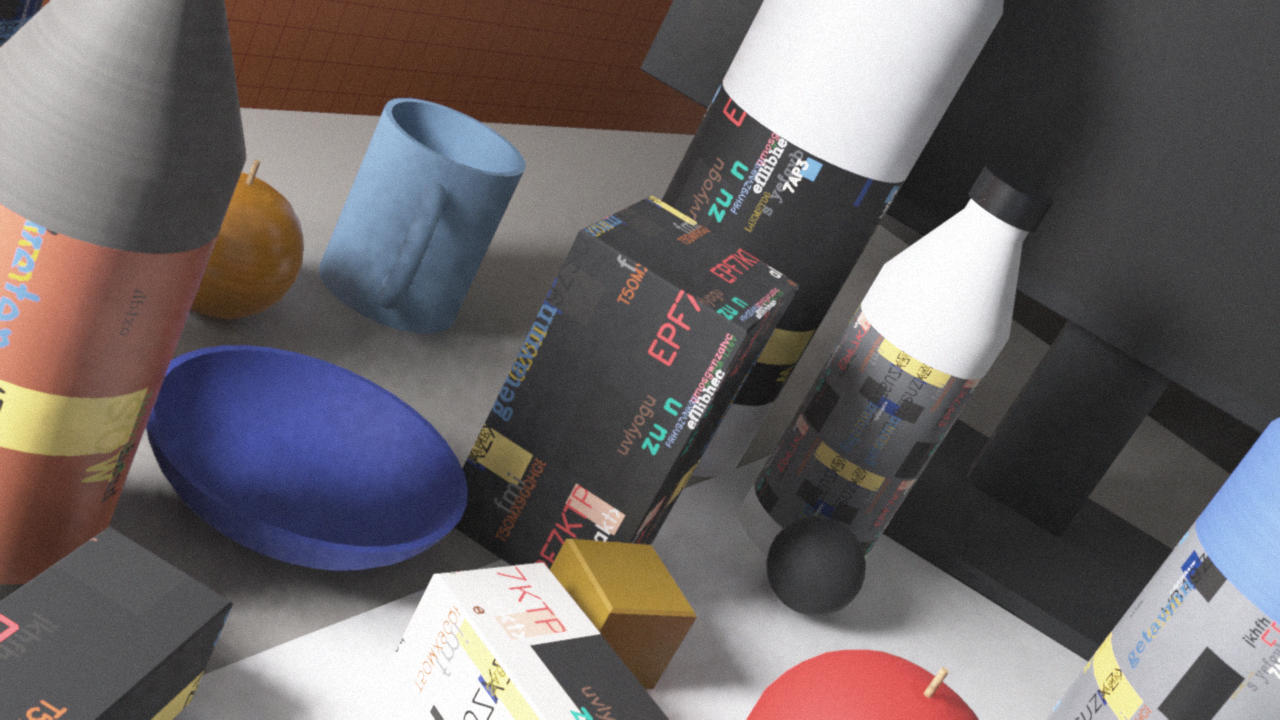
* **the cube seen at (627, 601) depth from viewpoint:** 48.2 cm
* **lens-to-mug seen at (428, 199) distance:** 60.0 cm
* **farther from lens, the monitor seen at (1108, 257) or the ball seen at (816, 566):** the monitor
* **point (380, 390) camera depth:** 54.3 cm
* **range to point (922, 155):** 71.9 cm
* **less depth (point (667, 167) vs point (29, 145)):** point (29, 145)
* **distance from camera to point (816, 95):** 58.0 cm
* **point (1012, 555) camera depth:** 71.5 cm
